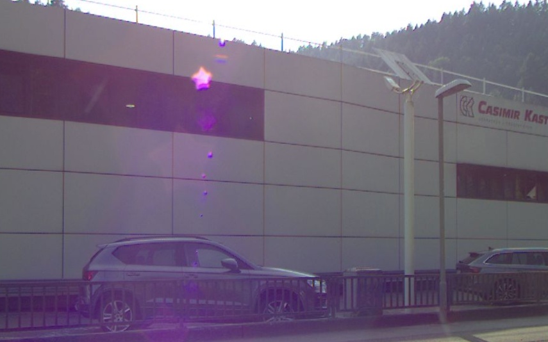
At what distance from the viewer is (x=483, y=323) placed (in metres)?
10.0

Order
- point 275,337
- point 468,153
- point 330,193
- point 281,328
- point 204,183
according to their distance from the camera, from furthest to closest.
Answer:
point 468,153 > point 330,193 > point 204,183 > point 281,328 > point 275,337

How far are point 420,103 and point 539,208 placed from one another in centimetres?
799

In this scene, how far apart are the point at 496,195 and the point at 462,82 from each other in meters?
16.3

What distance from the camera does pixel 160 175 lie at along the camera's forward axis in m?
16.5

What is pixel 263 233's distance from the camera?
60.3 feet

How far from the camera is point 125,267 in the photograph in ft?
33.0

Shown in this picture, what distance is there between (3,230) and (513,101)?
815 inches

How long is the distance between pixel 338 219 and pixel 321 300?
11.0 meters

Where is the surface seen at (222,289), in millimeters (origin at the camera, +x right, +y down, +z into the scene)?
(-848, 1823, 9986)

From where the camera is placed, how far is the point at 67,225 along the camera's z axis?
1488 centimetres

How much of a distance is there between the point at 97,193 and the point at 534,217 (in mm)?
19134

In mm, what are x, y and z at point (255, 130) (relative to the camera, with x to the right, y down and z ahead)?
(-601, -1112, 18639)

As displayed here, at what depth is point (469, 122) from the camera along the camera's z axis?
2507 cm

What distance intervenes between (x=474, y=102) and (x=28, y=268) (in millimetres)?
17953

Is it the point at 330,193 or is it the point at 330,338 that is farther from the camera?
the point at 330,193

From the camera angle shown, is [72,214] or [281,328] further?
[72,214]

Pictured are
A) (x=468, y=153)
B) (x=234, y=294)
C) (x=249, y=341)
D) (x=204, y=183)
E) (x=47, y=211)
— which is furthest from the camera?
(x=468, y=153)

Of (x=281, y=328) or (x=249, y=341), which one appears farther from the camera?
(x=281, y=328)

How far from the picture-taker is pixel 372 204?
21.5 m

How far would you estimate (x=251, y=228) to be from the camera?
18134 mm

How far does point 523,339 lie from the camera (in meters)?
8.65

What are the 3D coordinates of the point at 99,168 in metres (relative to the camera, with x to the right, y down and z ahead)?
(-4.40, -0.08, 15.46)
